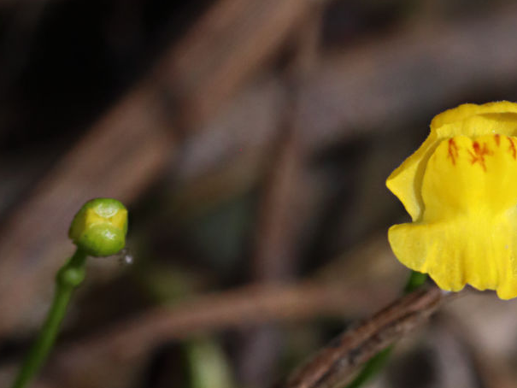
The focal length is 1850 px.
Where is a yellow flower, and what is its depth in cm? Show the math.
Pixel: (479, 201)
Edges: (469, 285), (495, 101)
Size in pixels = √((495 − 469)² + (285 − 101)²) = 186 px
Actual size ≈ 1.2 cm
Distance from the camera = focal length × actual size / size in pixels = 1850 × 1.2 / 186 = 11.9 cm
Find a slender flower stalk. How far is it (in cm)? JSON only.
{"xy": [68, 277], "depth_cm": 11.8}
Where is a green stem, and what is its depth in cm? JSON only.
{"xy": [28, 365], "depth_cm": 12.5}
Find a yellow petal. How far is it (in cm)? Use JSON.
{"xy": [479, 254], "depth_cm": 11.6}
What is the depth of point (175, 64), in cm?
17.1
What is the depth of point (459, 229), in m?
0.12
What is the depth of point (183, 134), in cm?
17.1
